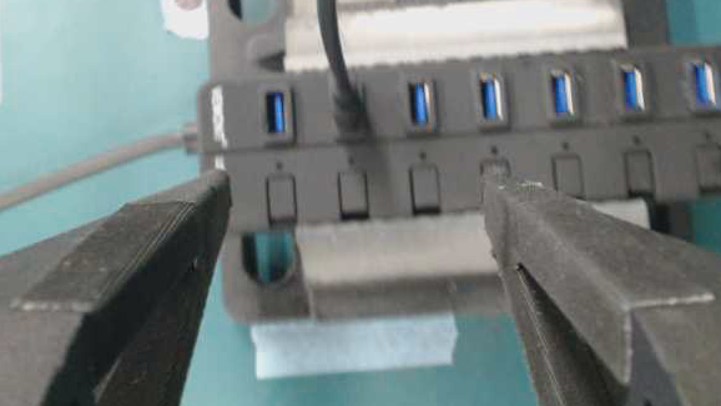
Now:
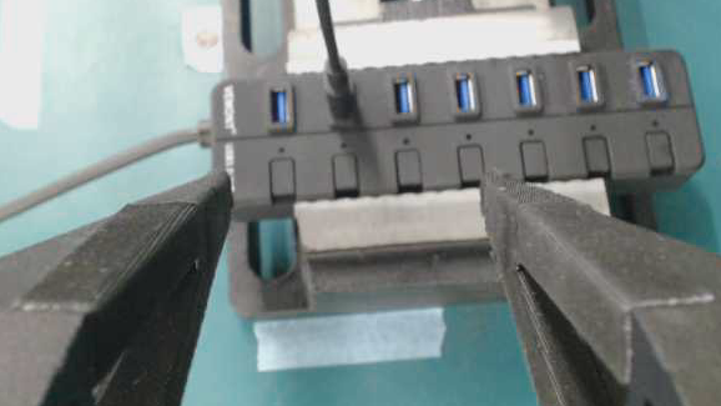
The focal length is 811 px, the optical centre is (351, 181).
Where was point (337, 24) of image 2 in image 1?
[342, 9]
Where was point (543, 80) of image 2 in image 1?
[582, 83]
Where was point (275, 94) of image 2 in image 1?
[271, 98]
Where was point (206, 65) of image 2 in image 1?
[189, 30]
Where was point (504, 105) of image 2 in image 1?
[536, 113]
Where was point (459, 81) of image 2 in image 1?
[485, 84]
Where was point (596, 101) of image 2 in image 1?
[642, 109]
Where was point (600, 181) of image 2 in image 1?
[641, 202]
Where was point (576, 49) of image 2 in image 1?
[622, 43]
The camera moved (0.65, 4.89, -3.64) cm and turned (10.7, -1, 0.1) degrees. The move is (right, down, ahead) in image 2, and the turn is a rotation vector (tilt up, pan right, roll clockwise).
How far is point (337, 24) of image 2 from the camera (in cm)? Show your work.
Match in image 1: (342, 9)
Lens distortion: small
With the camera's turn undone = (342, 9) rotated by (-10.7, 1, -0.1) degrees = (356, 163)
Disparity in y = 163 - 24 = 139 px
Pixels from centre = 163 - 181 = -18 px
Depth = (focal length * move down - pixels from centre * move ahead) / disparity = (811 * 4.89 - (-18) * (-3.64)) / 139 = (3965.79 - 65.52) / 139 = 3900.27 / 139 = 28.1 cm
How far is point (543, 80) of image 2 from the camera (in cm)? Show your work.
Match in image 1: (582, 83)
Lens distortion: small
With the camera's turn undone = (582, 83) rotated by (-10.7, 1, -0.1) degrees = (596, 234)
Disparity in y = 234 - 80 = 154 px
Pixels from centre = 234 - 181 = 53 px
Depth = (focal length * move down - pixels from centre * move ahead) / disparity = (811 * 4.89 - 53 * (-3.64)) / 154 = (3965.79 - (-192.92)) / 154 = 4158.71 / 154 = 27.0 cm
